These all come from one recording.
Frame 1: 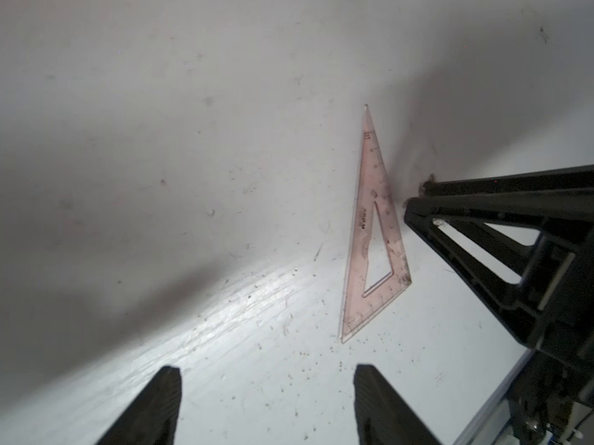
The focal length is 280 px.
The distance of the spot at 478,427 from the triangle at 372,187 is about 9.5in.
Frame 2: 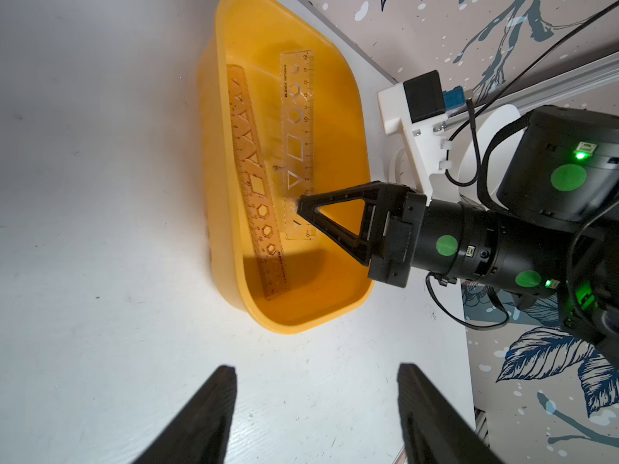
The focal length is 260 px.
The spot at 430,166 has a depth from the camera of 7.7in.
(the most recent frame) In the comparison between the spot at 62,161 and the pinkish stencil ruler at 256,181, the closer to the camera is the spot at 62,161.
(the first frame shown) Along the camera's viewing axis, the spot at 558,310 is 4.9in out.
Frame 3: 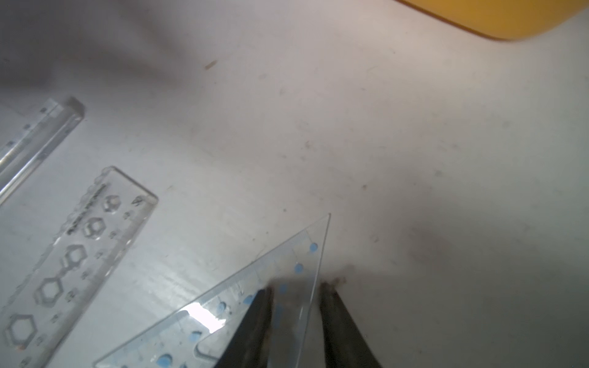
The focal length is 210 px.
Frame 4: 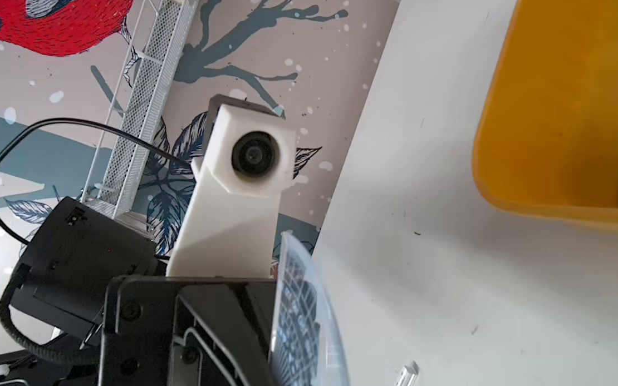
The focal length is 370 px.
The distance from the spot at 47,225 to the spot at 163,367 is 4.1in.
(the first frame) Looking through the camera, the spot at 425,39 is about 8.0in away.
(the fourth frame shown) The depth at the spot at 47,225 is 7.7in.
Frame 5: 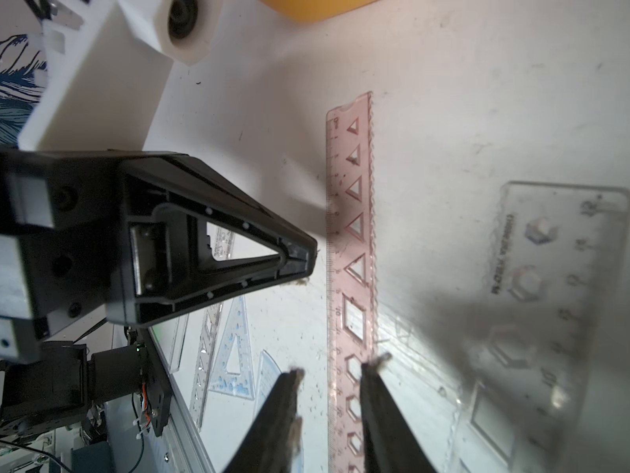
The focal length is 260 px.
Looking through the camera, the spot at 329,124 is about 5.9in away.
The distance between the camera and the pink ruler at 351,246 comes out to 5.5in.
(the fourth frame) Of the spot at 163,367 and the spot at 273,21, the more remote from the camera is the spot at 273,21.
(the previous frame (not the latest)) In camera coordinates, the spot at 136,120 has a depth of 23.4in.
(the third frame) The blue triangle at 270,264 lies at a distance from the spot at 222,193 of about 1.6in.
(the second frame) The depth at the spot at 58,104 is 6.5in.
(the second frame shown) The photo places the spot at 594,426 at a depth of 21.1in.
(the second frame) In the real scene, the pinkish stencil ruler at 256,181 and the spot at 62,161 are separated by 5.3in, point to point.
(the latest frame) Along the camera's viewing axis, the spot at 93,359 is 14.1in out.
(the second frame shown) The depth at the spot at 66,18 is 6.7in.
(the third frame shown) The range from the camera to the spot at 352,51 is 4.6in.
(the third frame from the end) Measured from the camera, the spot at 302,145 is 4.2in away.
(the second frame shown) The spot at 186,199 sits 8.3in from the camera.
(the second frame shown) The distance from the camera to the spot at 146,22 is 8.0in.
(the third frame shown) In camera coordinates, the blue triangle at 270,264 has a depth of 3.9in.
